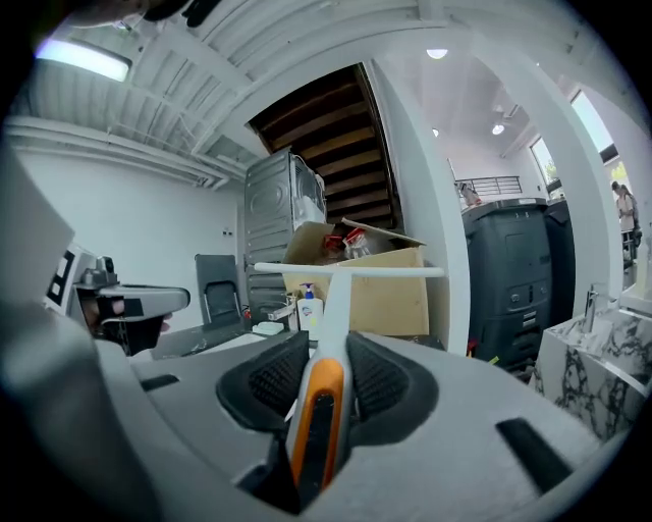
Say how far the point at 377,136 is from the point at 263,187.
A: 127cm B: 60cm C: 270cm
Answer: A
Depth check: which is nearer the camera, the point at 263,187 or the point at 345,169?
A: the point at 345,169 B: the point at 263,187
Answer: B
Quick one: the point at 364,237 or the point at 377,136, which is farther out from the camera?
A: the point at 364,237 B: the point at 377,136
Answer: B
